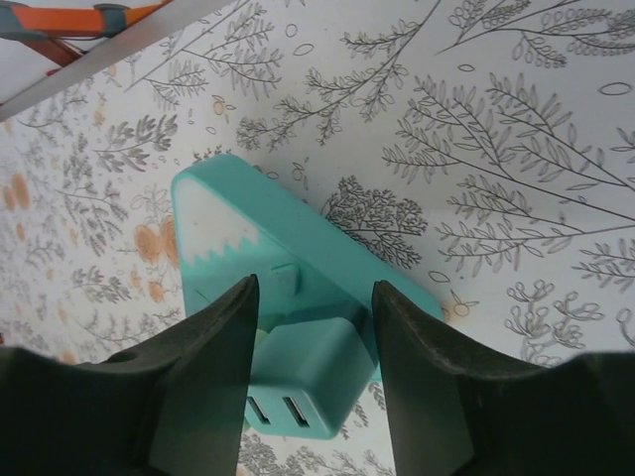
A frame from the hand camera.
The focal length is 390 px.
How do the spot at (442,142) and the teal plug @ (309,381) compare, which is closer to the camera?
=> the teal plug @ (309,381)
what is distance of the spot at (129,150) to the camera
Use cm.
=> 27.8 cm
what depth is the spot at (453,309) at
Use cm.
=> 16.9 cm
Depth reading at the spot at (498,266)? Use cm.
=> 15.5 cm
How much deeper does the spot at (29,87) sit in the image than the spot at (190,100)? Use cm.
=> 12.0 cm
quick q: the spot at (295,288) under 7 cm from the cam?
=> no
Find the distance between the spot at (453,309) and the teal plug @ (309,381). Use cm.
=> 8.0 cm
